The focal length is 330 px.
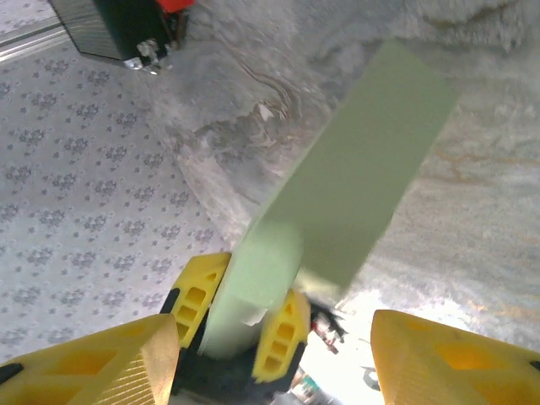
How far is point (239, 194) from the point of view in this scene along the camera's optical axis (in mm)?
546

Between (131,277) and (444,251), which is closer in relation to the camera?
(444,251)

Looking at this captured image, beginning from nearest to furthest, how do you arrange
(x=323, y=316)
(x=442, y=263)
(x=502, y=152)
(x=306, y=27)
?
1. (x=502, y=152)
2. (x=306, y=27)
3. (x=442, y=263)
4. (x=323, y=316)

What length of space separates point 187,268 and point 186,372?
6.8 centimetres

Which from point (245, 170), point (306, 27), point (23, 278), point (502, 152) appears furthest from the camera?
point (23, 278)

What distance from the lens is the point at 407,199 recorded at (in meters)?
0.24

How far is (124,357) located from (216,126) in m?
0.41

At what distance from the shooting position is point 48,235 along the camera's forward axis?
732 millimetres

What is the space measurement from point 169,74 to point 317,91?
1.028 feet

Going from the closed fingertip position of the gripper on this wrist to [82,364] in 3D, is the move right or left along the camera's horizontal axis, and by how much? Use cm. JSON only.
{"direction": "left", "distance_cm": 4.3}

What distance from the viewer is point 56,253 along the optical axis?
73.6cm

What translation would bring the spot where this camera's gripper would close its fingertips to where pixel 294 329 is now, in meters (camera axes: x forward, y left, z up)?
(0.113, -0.014, -0.044)

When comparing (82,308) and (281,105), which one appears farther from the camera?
(82,308)

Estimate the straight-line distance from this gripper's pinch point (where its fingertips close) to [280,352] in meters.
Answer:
0.13

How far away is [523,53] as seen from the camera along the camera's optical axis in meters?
0.14

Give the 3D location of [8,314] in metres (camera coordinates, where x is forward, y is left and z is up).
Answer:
(0.697, 0.562, -0.238)

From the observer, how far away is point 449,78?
16.8 centimetres

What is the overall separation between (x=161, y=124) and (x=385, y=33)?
1.924 ft

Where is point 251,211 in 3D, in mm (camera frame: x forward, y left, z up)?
(543, 32, -14)

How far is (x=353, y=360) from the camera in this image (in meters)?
0.57

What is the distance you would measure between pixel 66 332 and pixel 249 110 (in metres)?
0.70

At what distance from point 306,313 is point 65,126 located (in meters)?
0.78

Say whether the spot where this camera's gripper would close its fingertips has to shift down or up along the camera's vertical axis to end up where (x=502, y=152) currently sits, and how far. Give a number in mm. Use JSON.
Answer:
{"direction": "up", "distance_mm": 61}

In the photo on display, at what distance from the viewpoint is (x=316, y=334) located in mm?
651

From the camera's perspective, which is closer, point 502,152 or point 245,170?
point 502,152

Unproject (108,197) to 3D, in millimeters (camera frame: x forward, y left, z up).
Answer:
(784, 389, 12)

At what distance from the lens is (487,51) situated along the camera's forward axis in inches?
5.81
